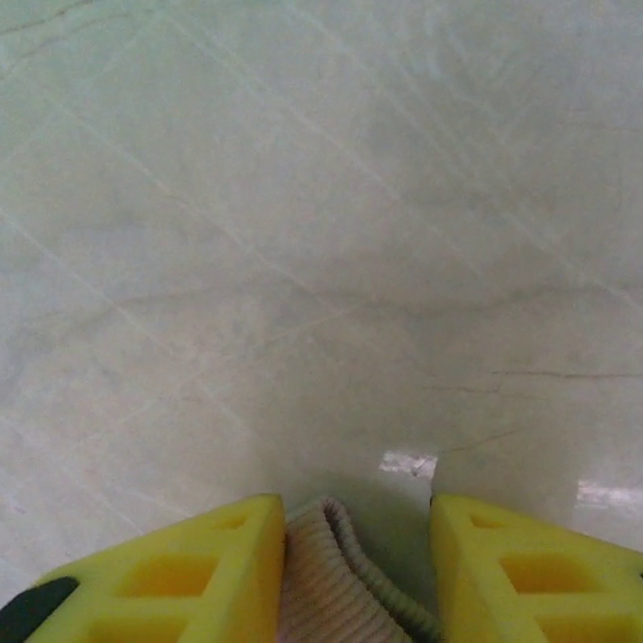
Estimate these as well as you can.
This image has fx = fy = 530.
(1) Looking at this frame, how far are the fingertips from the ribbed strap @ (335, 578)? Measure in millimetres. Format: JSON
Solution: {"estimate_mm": 10}
